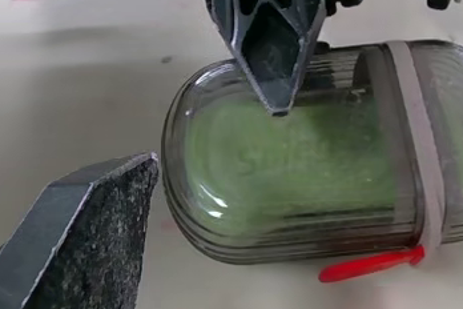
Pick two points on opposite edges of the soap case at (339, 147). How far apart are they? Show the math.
Actual size: about 6.5 cm
Edges: (329, 49), (352, 256)
Apparent size = sqrt((352 - 329)^2 + (256 - 49)^2) = 208 px
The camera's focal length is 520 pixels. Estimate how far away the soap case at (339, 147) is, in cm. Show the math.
Distance = focal length * actual size / apparent size = 520 * 6.5 / 208 = 16.2 cm
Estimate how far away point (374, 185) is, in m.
0.146
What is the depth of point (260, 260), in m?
0.159
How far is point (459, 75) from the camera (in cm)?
16.1
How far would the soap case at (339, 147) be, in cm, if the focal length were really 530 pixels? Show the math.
Distance = focal length * actual size / apparent size = 530 * 6.5 / 208 = 16.6 cm
